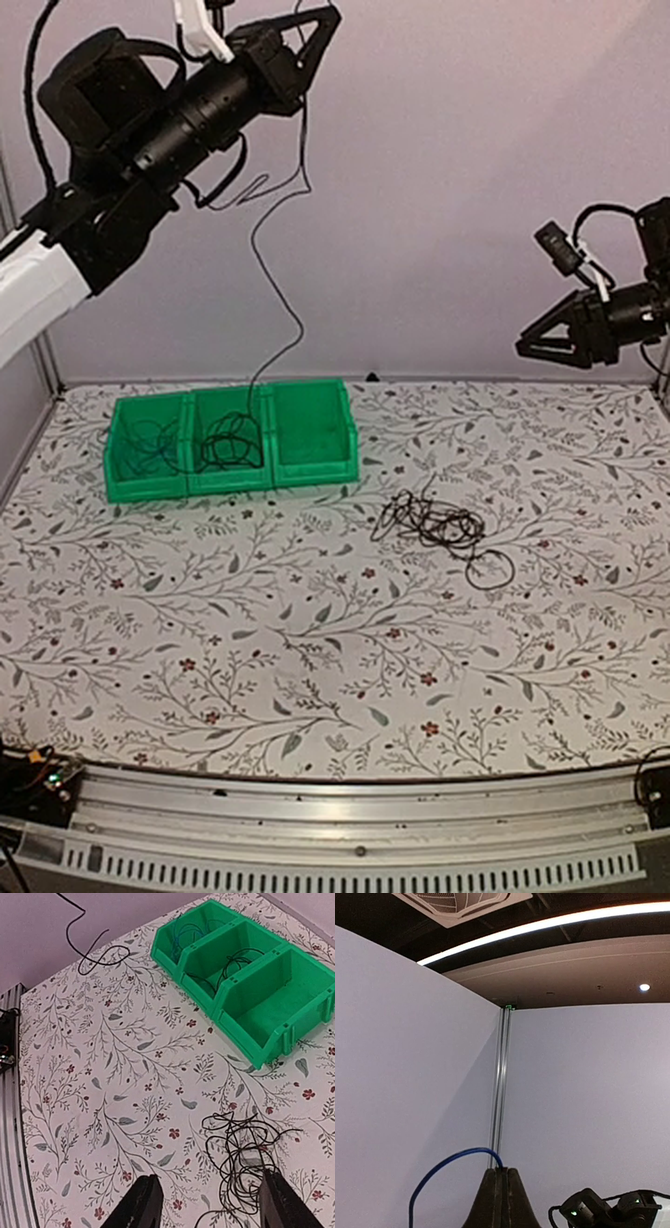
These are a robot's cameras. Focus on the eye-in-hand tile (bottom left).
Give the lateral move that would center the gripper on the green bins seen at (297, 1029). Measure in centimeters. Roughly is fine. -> 13 cm right, approximately.
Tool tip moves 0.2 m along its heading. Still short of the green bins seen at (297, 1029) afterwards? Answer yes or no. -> yes
